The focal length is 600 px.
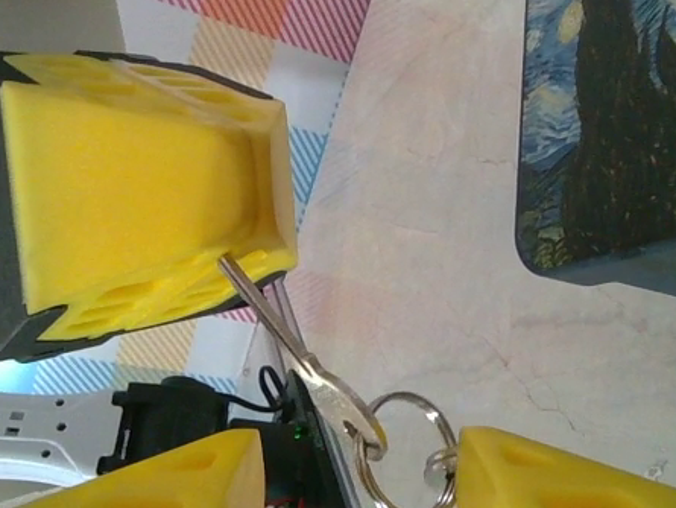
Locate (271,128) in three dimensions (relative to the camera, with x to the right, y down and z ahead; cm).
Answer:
(-1.0, -1.9, 9.1)

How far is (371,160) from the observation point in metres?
0.507

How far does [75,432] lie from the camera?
1.332 ft

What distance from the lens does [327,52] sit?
67.5 cm

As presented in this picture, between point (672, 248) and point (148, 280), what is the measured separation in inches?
3.76

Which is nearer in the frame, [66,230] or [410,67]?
[66,230]

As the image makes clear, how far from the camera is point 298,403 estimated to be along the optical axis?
20.43 inches

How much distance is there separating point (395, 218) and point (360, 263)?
0.064 m

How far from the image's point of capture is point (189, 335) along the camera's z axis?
2.522ft

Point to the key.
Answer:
[283, 330]

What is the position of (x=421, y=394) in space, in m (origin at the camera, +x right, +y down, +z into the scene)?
(0.048, 0.080, 0.342)

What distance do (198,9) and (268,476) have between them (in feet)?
1.554

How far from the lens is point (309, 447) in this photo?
1.527ft

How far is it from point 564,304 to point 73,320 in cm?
19.9

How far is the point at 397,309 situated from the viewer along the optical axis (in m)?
0.397

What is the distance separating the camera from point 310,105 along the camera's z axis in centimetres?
69.2

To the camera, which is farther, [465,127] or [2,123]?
[465,127]

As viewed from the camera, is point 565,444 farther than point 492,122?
No
